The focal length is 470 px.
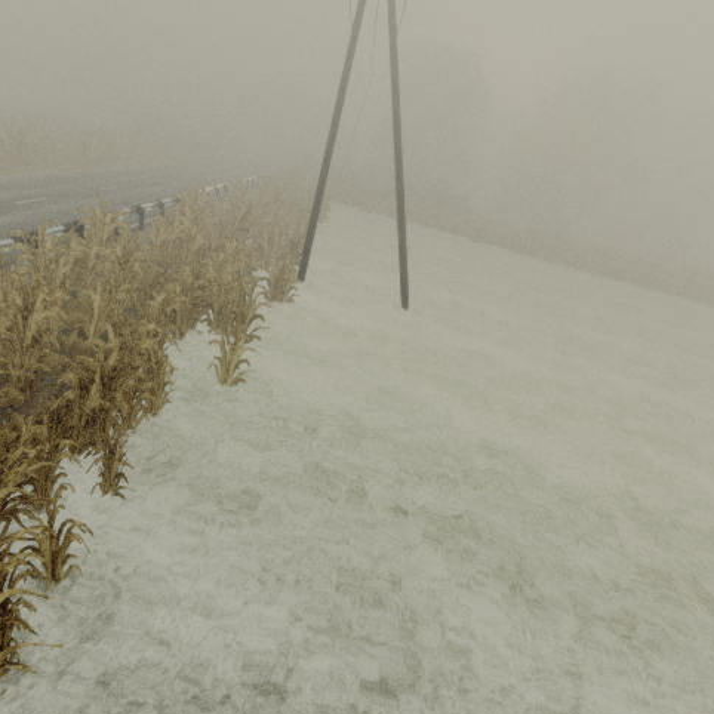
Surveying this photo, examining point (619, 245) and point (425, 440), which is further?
point (619, 245)

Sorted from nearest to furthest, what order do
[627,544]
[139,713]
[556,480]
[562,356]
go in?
1. [139,713]
2. [627,544]
3. [556,480]
4. [562,356]

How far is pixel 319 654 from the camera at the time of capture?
5.22m

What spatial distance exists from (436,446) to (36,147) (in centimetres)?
2949

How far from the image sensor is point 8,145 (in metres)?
23.3

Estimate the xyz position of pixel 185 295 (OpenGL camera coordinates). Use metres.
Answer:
(-3.67, 1.33, -9.87)

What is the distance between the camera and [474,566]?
7001mm

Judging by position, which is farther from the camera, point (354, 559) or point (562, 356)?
point (562, 356)

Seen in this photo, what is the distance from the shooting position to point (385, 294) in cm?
1941

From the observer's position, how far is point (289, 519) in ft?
22.4

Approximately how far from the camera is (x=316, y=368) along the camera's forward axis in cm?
1141

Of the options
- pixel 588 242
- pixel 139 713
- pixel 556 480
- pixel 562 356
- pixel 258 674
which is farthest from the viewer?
pixel 588 242

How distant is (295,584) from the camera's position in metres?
5.90

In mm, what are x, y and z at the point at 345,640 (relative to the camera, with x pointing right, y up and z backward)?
(-139, -3130, -5445)

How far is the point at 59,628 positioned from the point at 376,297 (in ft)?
50.3

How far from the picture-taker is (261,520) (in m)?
6.65

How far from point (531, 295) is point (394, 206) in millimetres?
17639

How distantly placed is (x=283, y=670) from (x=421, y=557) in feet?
8.35

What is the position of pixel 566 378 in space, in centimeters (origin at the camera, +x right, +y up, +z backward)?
(641, -61, -1506)

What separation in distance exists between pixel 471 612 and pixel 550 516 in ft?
9.79

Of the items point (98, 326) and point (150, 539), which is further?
point (98, 326)
